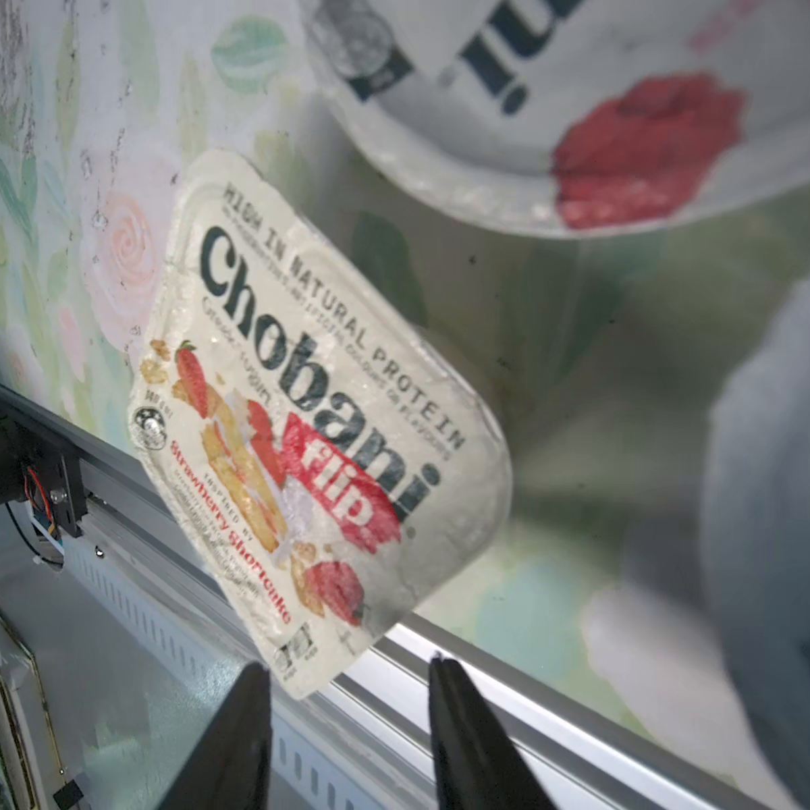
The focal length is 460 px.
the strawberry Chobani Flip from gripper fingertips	46 mm
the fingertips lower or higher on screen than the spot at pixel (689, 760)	Higher
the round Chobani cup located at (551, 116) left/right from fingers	Right 25 mm
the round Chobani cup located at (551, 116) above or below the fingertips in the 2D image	Above
